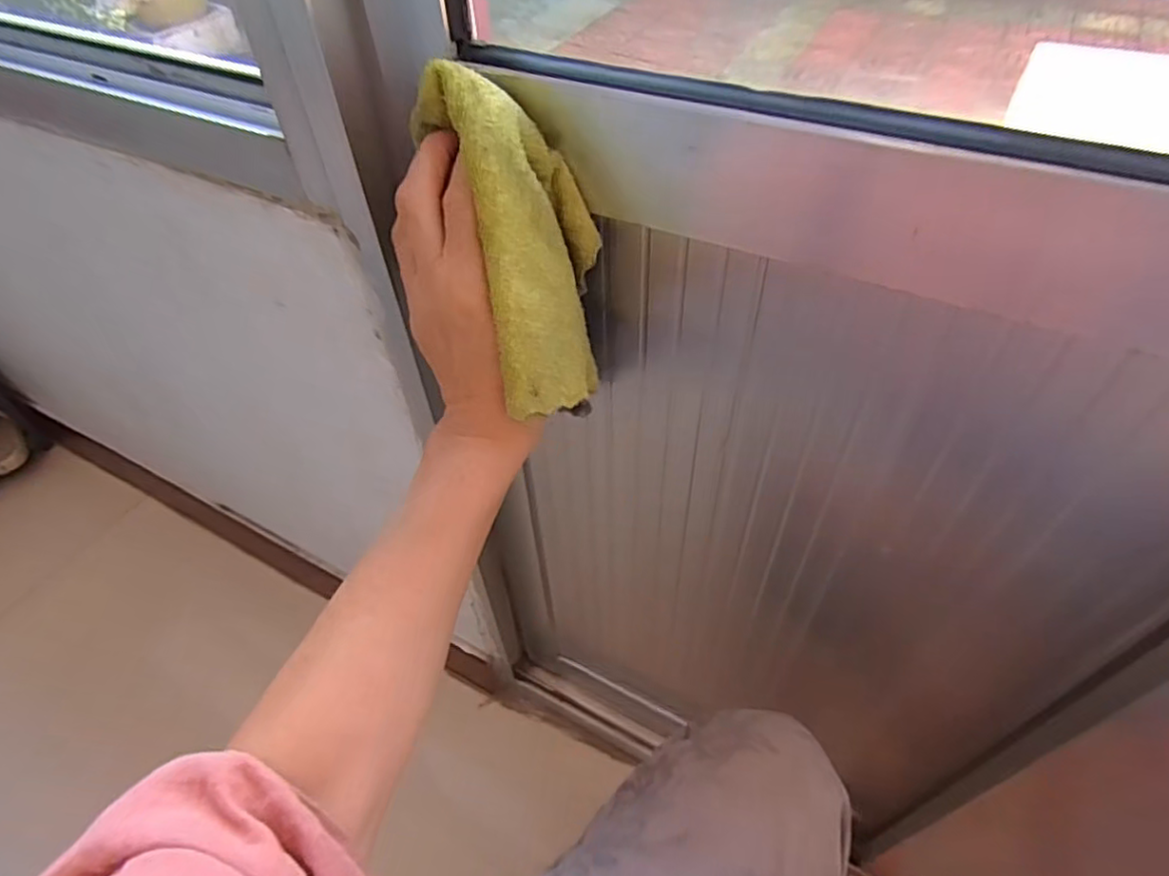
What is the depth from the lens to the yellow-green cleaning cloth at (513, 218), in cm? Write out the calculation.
Opposite edges: (457, 62), (581, 416)
True size across the view ≈ 19.0 cm
Apparent size = √((581 − 457)² + (416 − 62)²) = 375 px
Focal length ≈ 650 px
Distance from the camera = focal length × true size ÷ apparent size = 650 × 19.0 ÷ 375 = 32.9 cm
